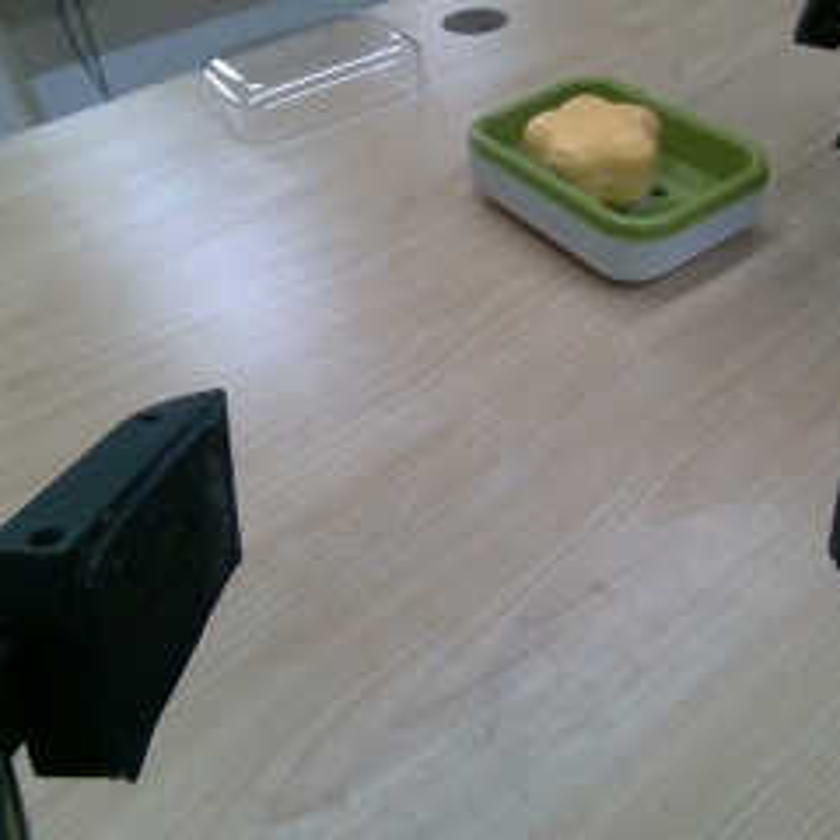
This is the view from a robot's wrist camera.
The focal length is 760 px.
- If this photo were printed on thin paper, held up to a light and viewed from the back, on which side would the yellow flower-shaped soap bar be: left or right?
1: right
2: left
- 2
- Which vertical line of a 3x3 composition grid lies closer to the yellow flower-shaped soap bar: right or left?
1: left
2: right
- 2
